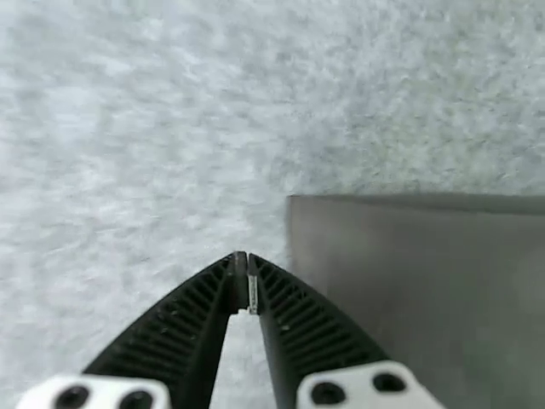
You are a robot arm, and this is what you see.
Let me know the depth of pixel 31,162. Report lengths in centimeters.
16.2cm

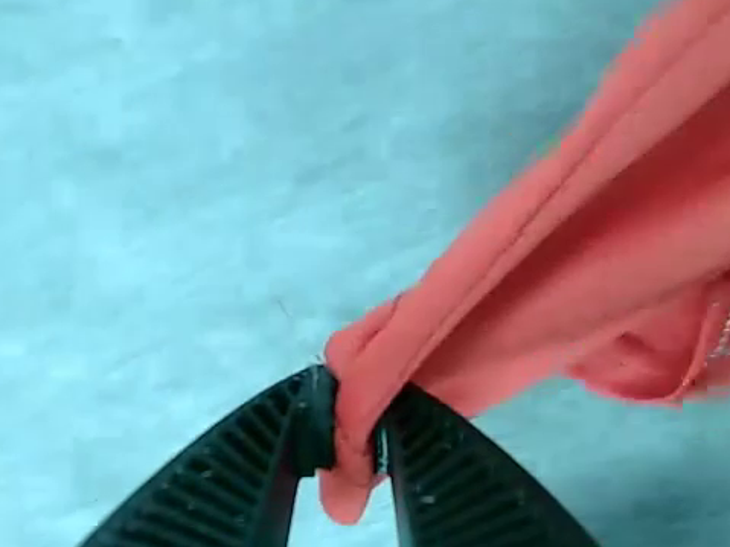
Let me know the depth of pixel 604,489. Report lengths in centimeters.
21.1cm

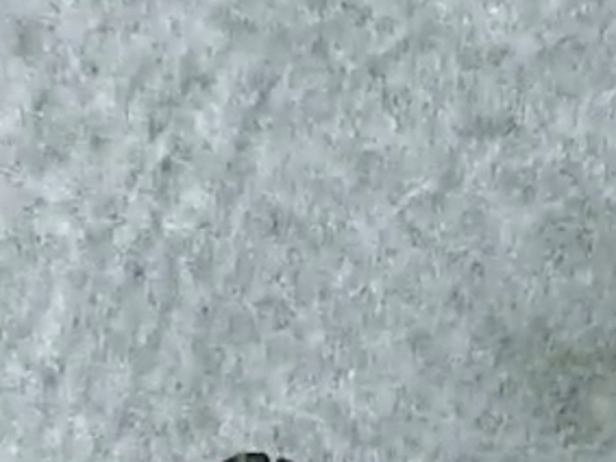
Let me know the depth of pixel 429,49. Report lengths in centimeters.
19.1cm

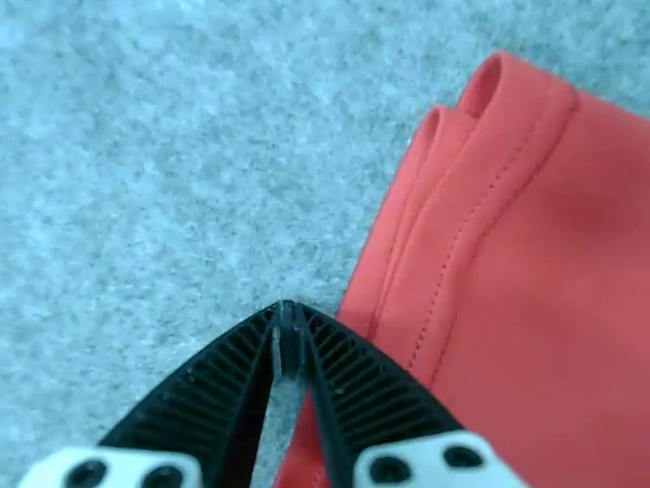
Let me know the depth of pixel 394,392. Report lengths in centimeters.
9.2cm

